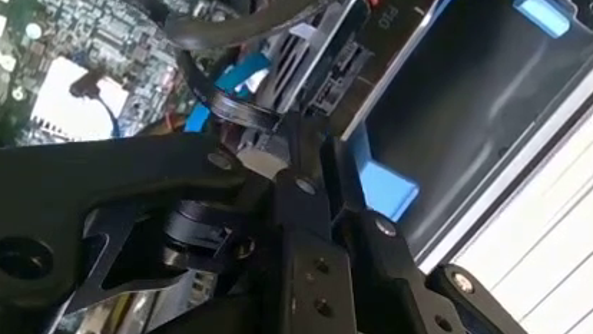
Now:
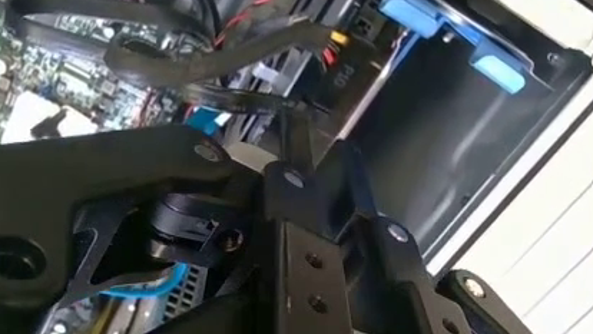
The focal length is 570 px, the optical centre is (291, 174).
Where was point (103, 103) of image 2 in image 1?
[135, 70]
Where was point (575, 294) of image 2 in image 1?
out of view
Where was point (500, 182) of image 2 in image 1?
[541, 128]
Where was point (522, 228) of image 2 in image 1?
[548, 203]
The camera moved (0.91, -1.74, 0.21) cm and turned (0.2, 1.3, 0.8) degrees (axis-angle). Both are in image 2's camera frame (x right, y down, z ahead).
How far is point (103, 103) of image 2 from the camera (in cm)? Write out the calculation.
In image 1: (135, 70)
Lens distortion: small
With the camera's turn undone = (135, 70) rotated by (-0.2, -1.3, -0.8) degrees = (120, 74)
Parallax in y = 74 - 103 = -29 px
Pixels from centre = 74 - 174 = -100 px
Depth = (focal length * move down - pixels from centre * move ahead) / parallax = (570 * (-1.74) - (-100) * 0.21) / (-29) = (-991.8 - (-21)) / (-29) = -970.8 / (-29) = 33.5 cm
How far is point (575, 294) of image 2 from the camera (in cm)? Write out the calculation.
In image 1: out of view, so can't triangulate
Depth: about 40.1 cm
